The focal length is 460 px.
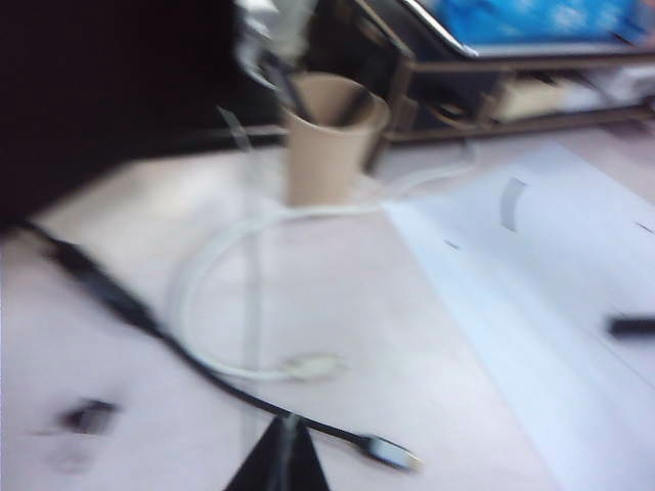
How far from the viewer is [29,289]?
0.969 feet

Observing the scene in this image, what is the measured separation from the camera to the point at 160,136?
33.6 cm

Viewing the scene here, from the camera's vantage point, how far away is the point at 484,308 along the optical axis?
0.348 meters

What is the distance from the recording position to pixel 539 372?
31.7 centimetres

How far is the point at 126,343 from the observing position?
28.2 centimetres

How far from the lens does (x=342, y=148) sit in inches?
12.80

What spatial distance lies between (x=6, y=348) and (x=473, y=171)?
1.331 ft

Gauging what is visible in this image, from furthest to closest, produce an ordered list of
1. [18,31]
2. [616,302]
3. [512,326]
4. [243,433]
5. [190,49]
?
[616,302]
[512,326]
[190,49]
[243,433]
[18,31]

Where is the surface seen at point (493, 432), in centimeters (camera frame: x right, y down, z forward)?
(9.6, 11.3, 28.3)

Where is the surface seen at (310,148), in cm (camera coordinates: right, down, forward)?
(-1.8, -7.0, 32.9)

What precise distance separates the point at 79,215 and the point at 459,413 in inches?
11.76

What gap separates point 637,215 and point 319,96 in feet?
1.104

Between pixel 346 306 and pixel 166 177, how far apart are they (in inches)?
7.40

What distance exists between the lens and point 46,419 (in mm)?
246

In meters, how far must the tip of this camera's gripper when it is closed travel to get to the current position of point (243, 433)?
0.181

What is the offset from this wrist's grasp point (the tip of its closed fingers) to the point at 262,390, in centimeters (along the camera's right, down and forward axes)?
(-3.5, 4.7, 18.1)

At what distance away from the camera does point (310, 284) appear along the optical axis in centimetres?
33.5

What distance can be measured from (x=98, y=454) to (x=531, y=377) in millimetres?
264

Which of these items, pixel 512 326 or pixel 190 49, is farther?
pixel 512 326

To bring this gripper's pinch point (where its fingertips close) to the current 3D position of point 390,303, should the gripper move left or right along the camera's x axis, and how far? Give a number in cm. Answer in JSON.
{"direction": "right", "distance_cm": 4.9}

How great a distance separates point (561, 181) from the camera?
0.479m

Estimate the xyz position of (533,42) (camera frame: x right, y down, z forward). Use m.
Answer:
(0.170, -0.176, 0.402)

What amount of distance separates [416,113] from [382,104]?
57 mm

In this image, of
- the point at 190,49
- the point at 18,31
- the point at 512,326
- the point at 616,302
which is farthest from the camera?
the point at 616,302

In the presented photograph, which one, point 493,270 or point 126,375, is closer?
point 126,375

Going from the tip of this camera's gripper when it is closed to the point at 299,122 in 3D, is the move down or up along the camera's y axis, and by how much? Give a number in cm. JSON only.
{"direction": "up", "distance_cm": 12.3}

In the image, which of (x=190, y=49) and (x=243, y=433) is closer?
(x=243, y=433)
